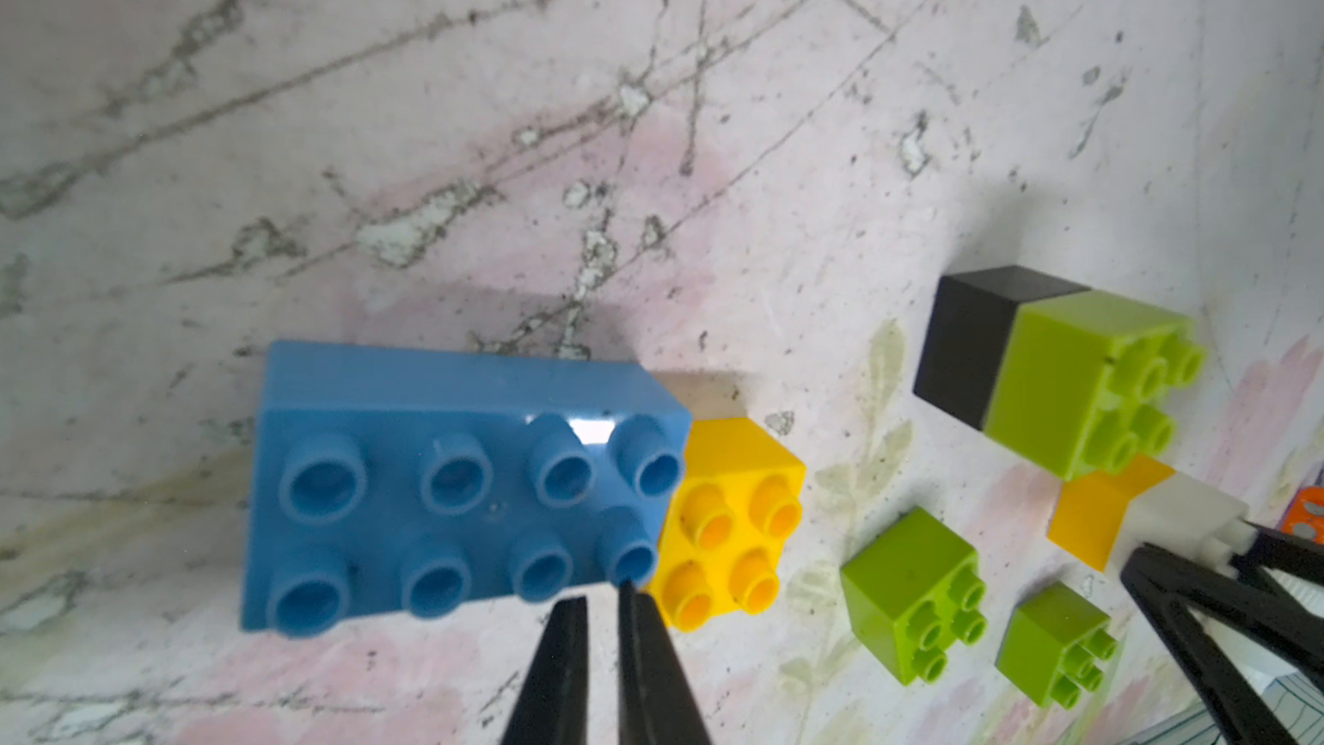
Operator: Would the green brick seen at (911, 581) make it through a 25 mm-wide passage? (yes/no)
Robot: No
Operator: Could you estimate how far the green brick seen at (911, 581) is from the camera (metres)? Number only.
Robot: 0.156
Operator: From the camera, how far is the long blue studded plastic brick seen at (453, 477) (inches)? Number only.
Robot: 3.1
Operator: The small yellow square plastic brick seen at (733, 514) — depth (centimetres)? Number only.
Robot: 10.1
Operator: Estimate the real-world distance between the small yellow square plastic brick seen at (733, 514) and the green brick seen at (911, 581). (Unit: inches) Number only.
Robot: 3.5
